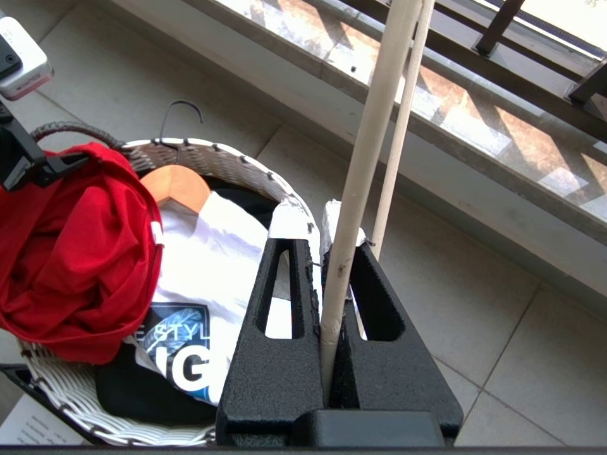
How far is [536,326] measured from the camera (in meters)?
0.772

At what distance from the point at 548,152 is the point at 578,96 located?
77 millimetres

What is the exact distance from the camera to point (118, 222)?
0.407 metres

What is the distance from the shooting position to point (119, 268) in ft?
1.304

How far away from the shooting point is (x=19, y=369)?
1.749 feet

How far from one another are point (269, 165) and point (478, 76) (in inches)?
16.57

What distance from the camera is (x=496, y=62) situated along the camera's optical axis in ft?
1.749

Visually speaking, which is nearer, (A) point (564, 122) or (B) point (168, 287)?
(B) point (168, 287)

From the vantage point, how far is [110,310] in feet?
1.292

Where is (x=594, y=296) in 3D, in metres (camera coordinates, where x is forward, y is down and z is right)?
(0.727, 0.117, 0.497)

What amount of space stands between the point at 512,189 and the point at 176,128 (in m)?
0.654

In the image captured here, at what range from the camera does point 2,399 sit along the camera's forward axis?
49.9 cm

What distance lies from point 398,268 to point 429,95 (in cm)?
34.1

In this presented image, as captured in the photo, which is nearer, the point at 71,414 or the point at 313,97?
the point at 71,414

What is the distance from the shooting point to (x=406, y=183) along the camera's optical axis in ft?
2.585

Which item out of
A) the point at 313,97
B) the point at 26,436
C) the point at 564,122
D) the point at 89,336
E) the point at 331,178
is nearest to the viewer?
the point at 89,336

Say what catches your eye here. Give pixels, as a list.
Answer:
- wooden hanger [177, 185]

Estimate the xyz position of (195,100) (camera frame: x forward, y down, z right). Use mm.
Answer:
(890, -279, -236)
